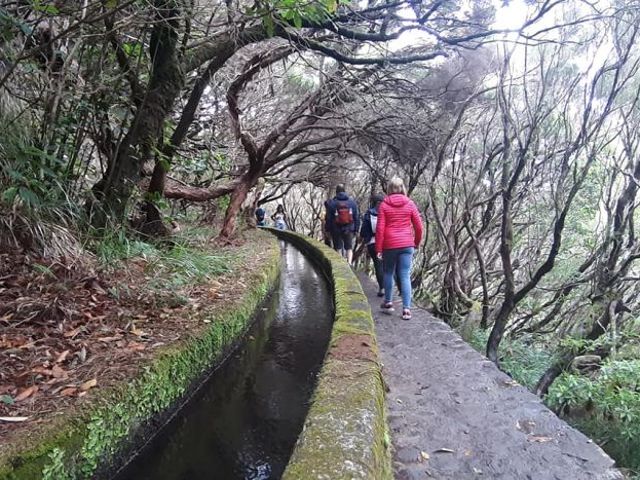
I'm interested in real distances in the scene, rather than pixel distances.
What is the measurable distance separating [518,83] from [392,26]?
228 cm

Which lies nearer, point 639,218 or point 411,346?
point 411,346

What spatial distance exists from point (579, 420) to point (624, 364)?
3.71ft

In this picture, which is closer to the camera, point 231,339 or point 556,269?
point 231,339

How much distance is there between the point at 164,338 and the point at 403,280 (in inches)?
114

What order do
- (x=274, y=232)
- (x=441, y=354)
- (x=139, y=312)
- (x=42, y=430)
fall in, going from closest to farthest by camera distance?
(x=42, y=430) < (x=139, y=312) < (x=441, y=354) < (x=274, y=232)

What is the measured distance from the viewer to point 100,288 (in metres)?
3.65

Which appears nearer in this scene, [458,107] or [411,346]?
[411,346]

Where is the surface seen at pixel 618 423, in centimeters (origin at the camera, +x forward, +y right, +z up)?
(512, 330, -207)

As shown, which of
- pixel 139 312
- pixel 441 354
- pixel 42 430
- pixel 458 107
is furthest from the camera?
pixel 458 107

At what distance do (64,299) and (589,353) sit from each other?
706 centimetres

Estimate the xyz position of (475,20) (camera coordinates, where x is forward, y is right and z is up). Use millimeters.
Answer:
(5754, 1992, 2897)

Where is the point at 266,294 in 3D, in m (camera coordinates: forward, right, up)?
(6.49, -0.88, -0.87)

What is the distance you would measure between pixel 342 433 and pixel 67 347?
80.8 inches

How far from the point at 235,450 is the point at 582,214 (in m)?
9.82

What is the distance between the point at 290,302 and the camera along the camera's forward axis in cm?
691

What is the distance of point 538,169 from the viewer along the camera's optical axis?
7803 millimetres

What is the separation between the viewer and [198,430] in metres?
3.04

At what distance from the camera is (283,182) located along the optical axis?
17.5 meters

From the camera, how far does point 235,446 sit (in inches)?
114

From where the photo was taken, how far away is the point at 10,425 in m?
1.91

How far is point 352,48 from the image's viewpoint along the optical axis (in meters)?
6.81

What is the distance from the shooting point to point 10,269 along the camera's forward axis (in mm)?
3327
